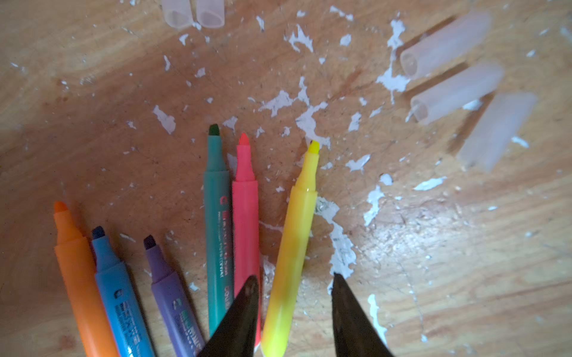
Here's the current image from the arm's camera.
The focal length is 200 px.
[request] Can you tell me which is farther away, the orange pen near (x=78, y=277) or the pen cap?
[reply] the orange pen
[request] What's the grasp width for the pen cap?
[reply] around 0.015 meters
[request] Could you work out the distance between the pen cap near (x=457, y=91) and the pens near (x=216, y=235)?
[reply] around 0.148 meters
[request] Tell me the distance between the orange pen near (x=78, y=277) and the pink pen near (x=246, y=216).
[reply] around 0.123 meters
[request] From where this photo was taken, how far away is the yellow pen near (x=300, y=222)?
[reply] around 0.112 meters
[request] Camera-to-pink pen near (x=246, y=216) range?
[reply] around 0.116 meters
